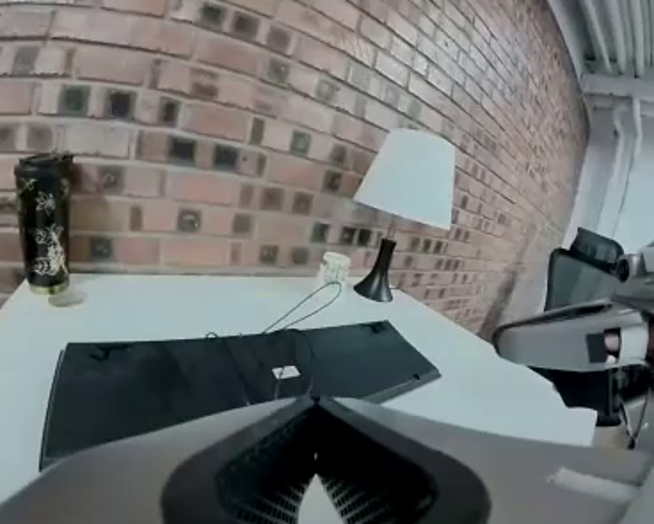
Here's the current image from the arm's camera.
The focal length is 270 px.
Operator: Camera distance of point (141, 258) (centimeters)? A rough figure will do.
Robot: Maybe 42 centimeters.
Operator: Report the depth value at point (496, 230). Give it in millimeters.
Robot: 1174 millimeters or so.
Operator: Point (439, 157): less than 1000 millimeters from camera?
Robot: yes
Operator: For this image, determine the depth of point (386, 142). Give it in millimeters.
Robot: 527 millimeters from the camera.
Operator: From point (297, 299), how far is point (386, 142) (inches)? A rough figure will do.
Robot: My estimate is 14 inches.
